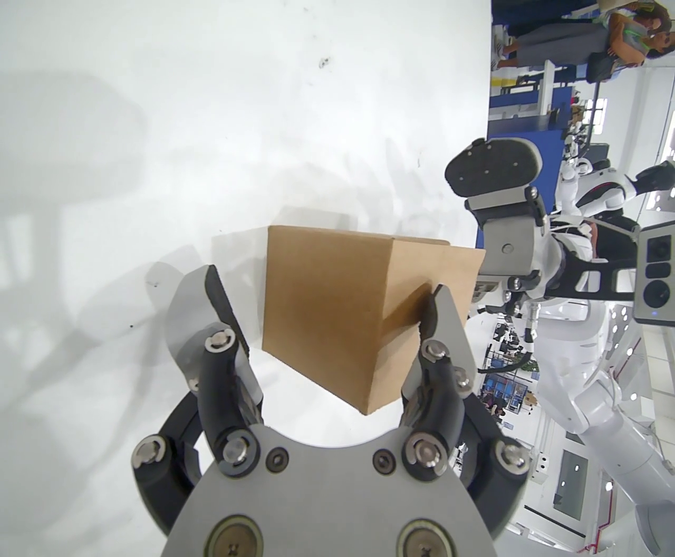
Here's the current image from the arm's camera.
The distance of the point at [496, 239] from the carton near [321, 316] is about 17.5 centimeters.
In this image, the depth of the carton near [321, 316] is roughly 12.9 centimeters.
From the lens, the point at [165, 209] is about 10.8 centimeters away.
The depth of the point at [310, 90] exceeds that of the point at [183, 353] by 7.1 centimeters.
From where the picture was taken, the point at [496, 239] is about 20.9 centimeters away.
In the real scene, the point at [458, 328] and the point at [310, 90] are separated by 15.7 centimeters, point to point.
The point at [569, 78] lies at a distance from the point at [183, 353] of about 393.1 centimeters.
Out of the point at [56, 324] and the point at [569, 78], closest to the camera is the point at [56, 324].
